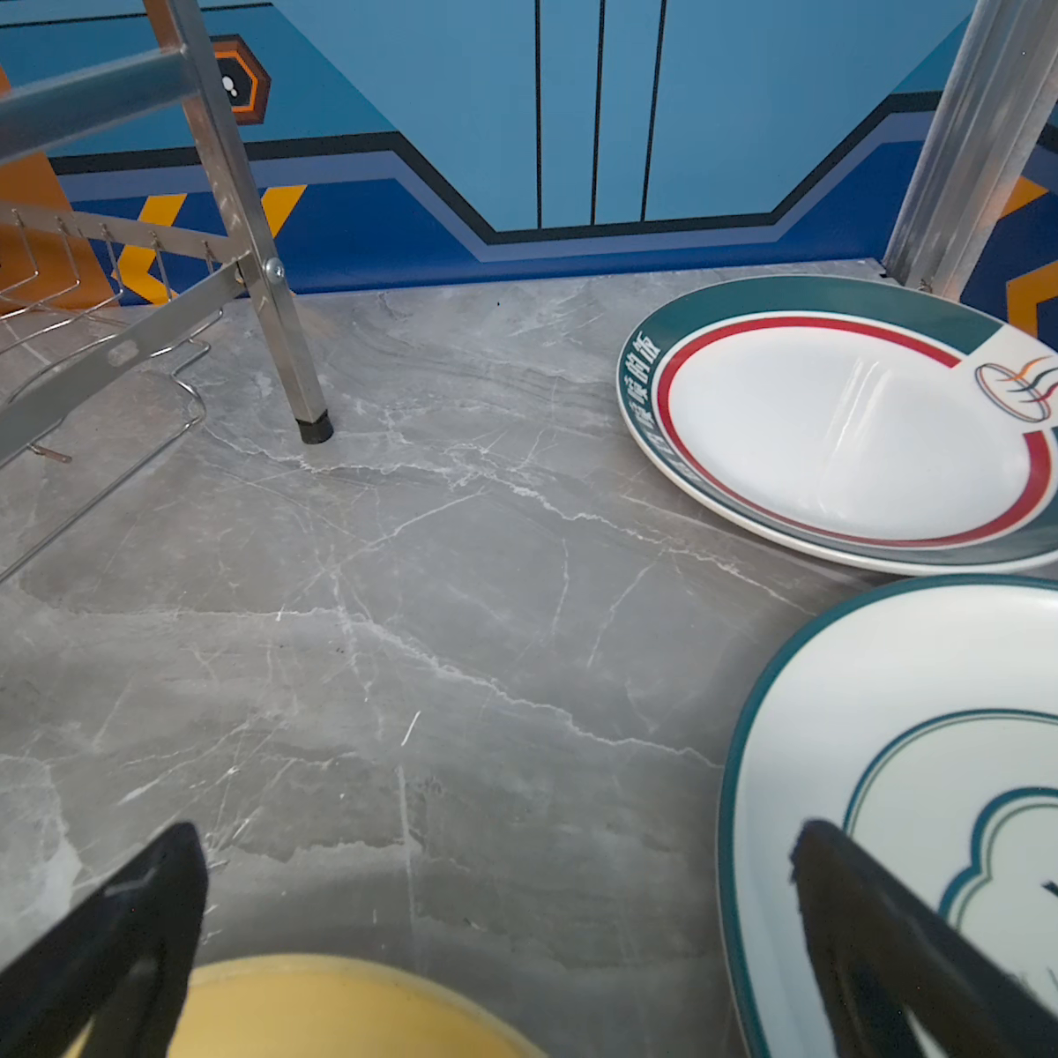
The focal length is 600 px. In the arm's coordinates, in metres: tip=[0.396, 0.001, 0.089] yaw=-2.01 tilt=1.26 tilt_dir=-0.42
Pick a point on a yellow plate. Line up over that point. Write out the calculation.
Yellow plate: pixel (314, 1008)
Where the gripper would land: (510, 966)
Gap right in the image ≈ -0.042 m
Gap up in the image ≈ -0.009 m
Image right, in the arm's axes = (cos(yaw), sin(yaw)) = (cos(-2.01), sin(-2.01)) = (-0.425, -0.905)
Image up, in the arm's axes = (-sin(yaw), cos(yaw)) = (0.905, -0.425)
Move = gap right · image right + gap up · image up = -0.042 · (-0.425, -0.905) + (-0.009) · (0.905, -0.425) = (0.010, 0.042) m
New position = tip + move = (0.396, 0.001) + (0.010, 0.042) = (0.406, 0.043) m
Length of the move = √(0.010² + 0.042²) = 0.043 m
Lined up already (within 0.02 m)? 0.043 ≥ 0.02, so no
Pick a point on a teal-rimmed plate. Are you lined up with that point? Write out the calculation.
Teal-rimmed plate: pixel (1046, 733)
Where the gripper would land: (510, 966)
Gap right in the image ≈ 0.160 m
Gap up in the image ≈ 0.048 m
Image right, in the arm's axes = (cos(yaw), sin(yaw)) = (cos(-2.01), sin(-2.01)) = (-0.425, -0.905)
Image up, in the arm's axes = (-sin(yaw), cos(yaw)) = (0.905, -0.425)
Move = gap right · image right + gap up · image up = 0.160 · (-0.425, -0.905) + 0.048 · (0.905, -0.425) = (-0.025, -0.165) m
New position = tip + move = (0.396, 0.001) + (-0.025, -0.165) = (0.371, -0.164) m
Length of the move = √((-0.025)² + (-0.165)²) = 0.167 m
Lined up (within 0.02 m)? 0.167 ≥ 0.02, so no
